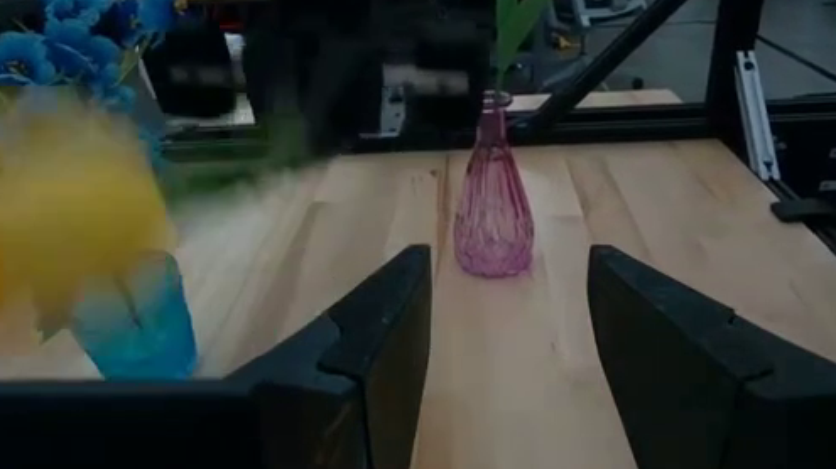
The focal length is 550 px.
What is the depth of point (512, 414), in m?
0.332
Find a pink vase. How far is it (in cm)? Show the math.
Location: (494, 221)
Opposite edges: (493, 93), (493, 275)
Size in pixels = 275 − 93 = 182 px
True size ≈ 14.7 cm
Distance = focal length × true size / size in pixels = 550 × 14.7 / 182 = 44.4 cm
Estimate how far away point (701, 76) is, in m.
3.161
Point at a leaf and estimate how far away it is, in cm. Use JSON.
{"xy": [524, 16], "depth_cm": 35.8}
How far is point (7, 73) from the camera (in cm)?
21.2
